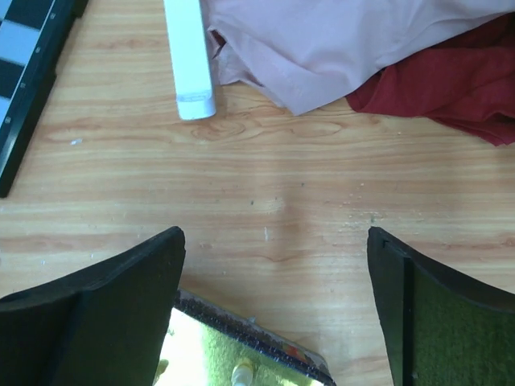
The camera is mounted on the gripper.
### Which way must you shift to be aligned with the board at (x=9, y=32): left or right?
left

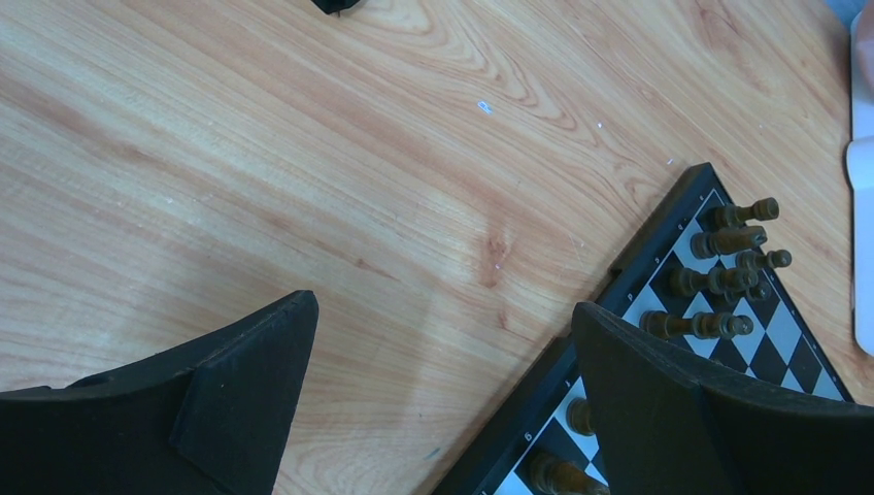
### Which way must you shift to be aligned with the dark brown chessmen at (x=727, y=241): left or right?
right

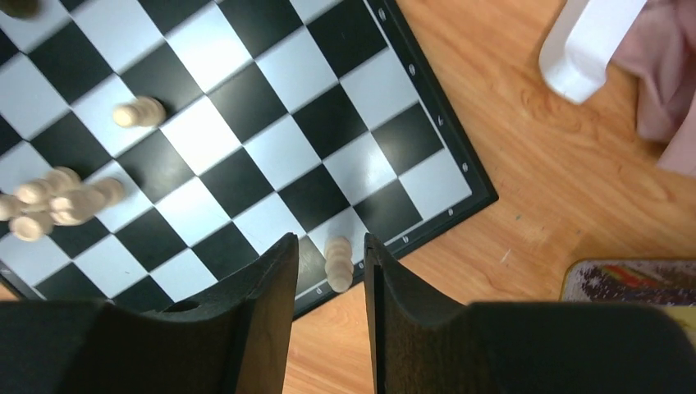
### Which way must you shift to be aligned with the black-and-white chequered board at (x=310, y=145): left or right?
left

